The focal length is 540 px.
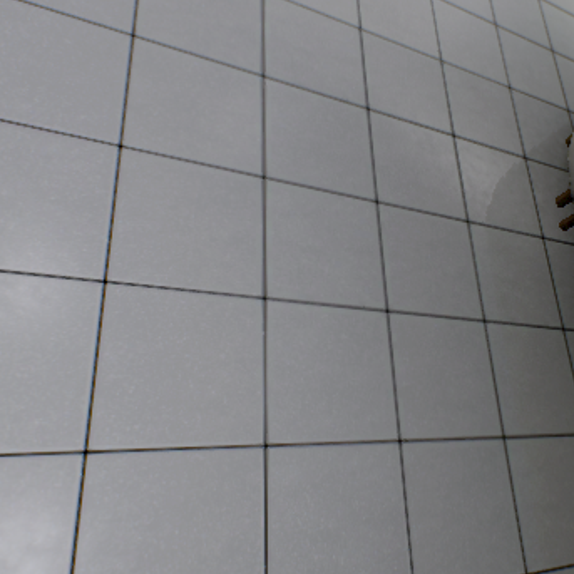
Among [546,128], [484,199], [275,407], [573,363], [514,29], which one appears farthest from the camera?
[514,29]

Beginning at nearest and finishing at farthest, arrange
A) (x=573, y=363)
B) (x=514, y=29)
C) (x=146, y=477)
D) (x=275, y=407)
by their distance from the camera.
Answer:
(x=146, y=477) < (x=275, y=407) < (x=573, y=363) < (x=514, y=29)

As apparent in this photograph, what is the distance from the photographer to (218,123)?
7.02 ft

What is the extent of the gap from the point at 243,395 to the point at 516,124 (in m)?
2.21

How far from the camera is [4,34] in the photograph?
6.45ft

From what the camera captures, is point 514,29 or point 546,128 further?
point 514,29

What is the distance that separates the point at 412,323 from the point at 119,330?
1.07m

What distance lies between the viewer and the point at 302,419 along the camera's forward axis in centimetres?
182

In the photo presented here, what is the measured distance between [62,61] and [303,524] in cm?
174

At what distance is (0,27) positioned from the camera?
1.97 meters

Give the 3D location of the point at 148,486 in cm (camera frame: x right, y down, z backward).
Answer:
(-37, 56, -160)

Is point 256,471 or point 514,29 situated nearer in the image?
point 256,471

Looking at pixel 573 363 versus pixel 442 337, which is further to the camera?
pixel 573 363

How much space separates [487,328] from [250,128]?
131 cm

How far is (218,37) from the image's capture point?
2296 mm

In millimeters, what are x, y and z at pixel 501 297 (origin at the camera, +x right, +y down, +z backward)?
(996, 47, -2344)

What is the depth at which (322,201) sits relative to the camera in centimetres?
218

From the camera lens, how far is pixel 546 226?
2.65 m

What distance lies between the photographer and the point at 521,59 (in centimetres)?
314

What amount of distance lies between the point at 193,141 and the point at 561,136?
2240mm

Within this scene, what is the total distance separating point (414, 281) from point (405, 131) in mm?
795

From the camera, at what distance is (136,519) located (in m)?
1.56

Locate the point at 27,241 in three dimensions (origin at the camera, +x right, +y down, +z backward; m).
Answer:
(-0.74, -0.13, -1.74)
